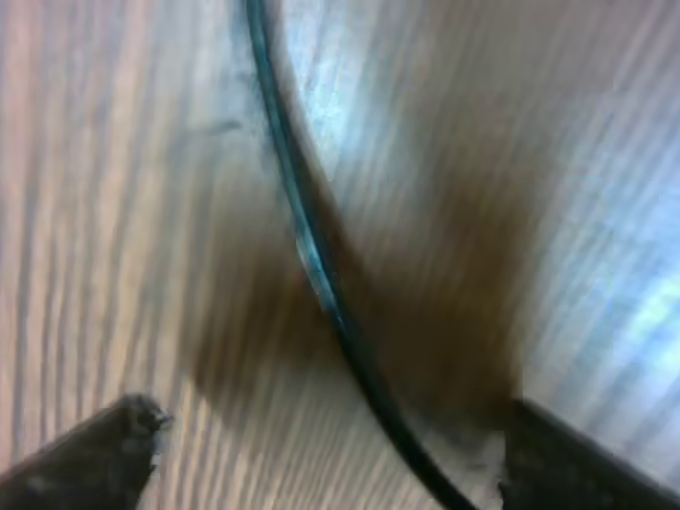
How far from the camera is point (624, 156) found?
75mm

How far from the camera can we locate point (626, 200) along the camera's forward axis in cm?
7.7

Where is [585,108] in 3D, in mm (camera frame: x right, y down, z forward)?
(39, -23, 73)

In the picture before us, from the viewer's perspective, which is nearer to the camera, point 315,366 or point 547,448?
point 547,448

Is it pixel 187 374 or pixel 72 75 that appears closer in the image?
pixel 72 75

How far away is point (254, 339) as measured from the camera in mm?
104

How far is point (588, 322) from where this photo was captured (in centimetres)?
8.7

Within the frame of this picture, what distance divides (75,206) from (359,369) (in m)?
0.071

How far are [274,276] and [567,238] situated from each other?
0.057 metres

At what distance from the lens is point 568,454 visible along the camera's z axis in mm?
69

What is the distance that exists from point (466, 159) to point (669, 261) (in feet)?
0.129

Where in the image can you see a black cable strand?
(315,269)

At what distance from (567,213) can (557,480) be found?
0.044m

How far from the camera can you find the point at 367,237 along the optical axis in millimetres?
89

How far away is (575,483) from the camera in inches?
2.61

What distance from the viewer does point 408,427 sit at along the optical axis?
10.5cm

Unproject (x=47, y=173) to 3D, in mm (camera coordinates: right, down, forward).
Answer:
(-63, -18, 99)
